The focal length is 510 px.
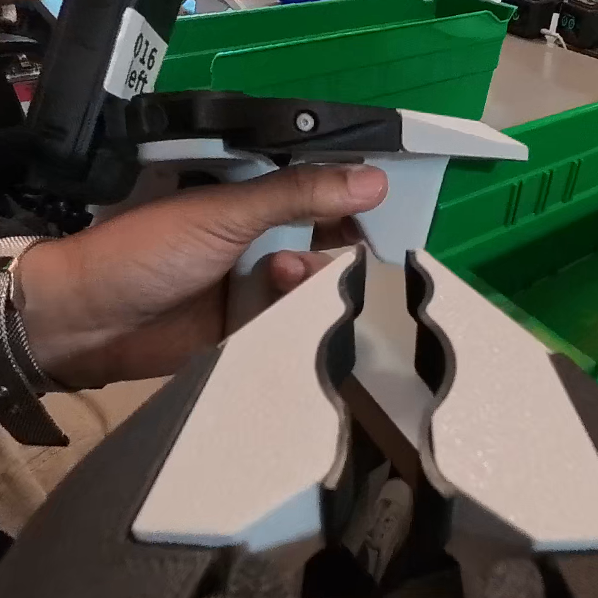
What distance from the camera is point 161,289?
0.192 meters

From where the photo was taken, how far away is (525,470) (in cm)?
6.7

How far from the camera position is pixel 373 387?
24.4cm

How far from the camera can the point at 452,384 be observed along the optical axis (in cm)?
8.4

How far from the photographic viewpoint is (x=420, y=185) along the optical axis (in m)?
0.198

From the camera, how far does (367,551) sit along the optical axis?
0.652ft

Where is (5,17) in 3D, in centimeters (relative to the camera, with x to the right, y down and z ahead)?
(-45.1, -45.5, 92.0)

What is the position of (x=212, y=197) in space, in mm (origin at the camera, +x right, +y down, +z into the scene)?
(-27, -36, 189)

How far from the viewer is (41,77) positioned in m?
0.200

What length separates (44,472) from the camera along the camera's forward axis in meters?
0.318

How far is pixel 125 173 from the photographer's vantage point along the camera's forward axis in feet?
0.686
